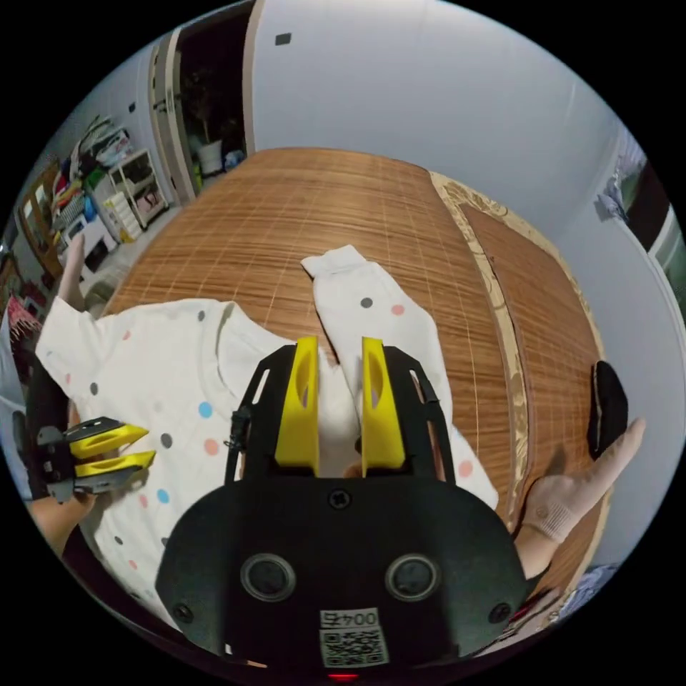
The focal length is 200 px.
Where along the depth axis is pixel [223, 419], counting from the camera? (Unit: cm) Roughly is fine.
23
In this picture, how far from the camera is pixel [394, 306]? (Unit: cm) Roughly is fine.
32
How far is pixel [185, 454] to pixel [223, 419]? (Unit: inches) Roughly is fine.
3
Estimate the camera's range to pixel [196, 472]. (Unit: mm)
190
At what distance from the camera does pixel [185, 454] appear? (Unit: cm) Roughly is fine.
20
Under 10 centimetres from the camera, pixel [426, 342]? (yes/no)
no
